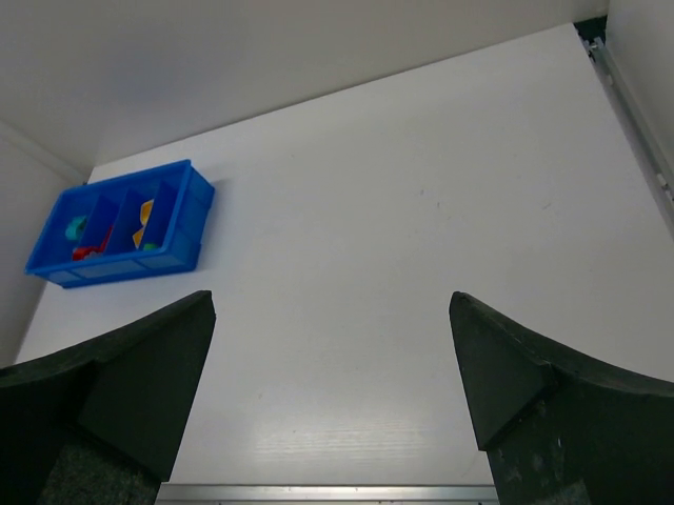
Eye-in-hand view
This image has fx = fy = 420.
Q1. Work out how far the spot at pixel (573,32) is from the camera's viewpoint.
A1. 27.2 inches

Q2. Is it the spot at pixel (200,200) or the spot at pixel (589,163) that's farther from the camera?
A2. the spot at pixel (200,200)

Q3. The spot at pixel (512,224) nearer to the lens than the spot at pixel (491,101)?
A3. yes

